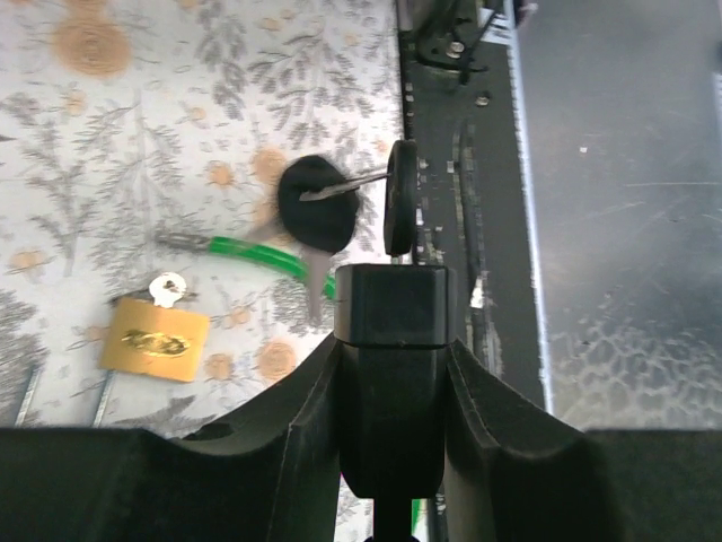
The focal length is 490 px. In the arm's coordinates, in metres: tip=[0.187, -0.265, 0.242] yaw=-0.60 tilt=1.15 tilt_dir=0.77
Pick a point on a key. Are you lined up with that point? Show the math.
Key: pixel (401, 201)
Going straight down, the gripper lands at: (271, 367)
Gap right in the image ~ -0.016 m (measured parallel to the ground, though from here the point appears right of the landing spot)
Gap up in the image ~ 0.027 m
Image right, in the arm's axes = (cos(yaw), sin(yaw)) = (cos(-0.60), sin(-0.60)) = (0.825, -0.565)
Image up, in the arm's axes = (-sin(yaw), cos(yaw)) = (0.565, 0.825)
Move = gap right * image right + gap up * image up = -0.016 * (0.825, -0.565) + 0.027 * (0.565, 0.825) = (0.002, 0.031) m
Target = tip + move = (0.187, -0.265) + (0.002, 0.031) = (0.189, -0.234) m
Length of the move = sqrt(0.002**2 + 0.031**2) = 0.031 m
Lined up (within 0.02 m)? 0.031 >= 0.02, so no
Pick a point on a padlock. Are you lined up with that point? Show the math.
Padlock: pixel (155, 339)
Going straight down, the gripper lands at: (271, 367)
Gap right in the image ~ -0.078 m
Gap up in the image ~ 0.015 m
Image right, in the arm's axes = (cos(yaw), sin(yaw)) = (cos(-0.60), sin(-0.60)) = (0.825, -0.565)
Image up, in the arm's axes = (-sin(yaw), cos(yaw)) = (0.565, 0.825)
Move = gap right * image right + gap up * image up = -0.078 * (0.825, -0.565) + 0.015 * (0.565, 0.825) = (-0.056, 0.056) m
Target = tip + move = (0.187, -0.265) + (-0.056, 0.056) = (0.131, -0.209) m
Length of the move = sqrt((-0.056)**2 + 0.056**2) = 0.079 m
Lined up (within 0.02 m)? 0.079 >= 0.02, so no
